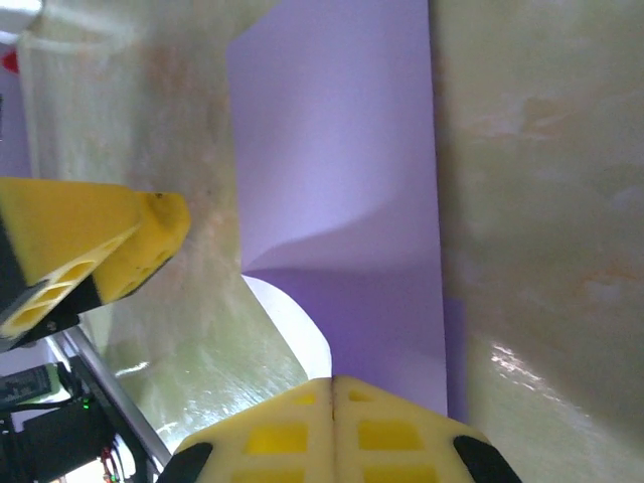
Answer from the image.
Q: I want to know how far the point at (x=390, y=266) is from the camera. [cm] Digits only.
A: 12.3
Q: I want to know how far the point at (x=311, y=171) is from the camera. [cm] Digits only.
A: 14.3
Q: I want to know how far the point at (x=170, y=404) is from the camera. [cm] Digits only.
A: 27.8
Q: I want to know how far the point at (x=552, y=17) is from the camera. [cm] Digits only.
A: 8.4
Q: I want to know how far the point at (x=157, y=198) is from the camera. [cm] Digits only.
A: 17.7
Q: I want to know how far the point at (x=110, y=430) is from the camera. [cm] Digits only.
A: 37.7
